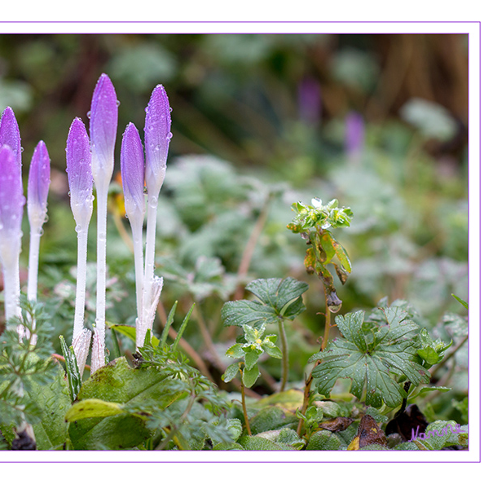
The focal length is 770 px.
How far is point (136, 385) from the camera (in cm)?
26.8
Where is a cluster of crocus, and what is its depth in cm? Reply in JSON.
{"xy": [82, 182], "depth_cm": 26.8}
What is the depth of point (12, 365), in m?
0.24
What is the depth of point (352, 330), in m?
0.27
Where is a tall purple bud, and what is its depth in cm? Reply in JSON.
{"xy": [101, 179], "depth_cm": 26.5}
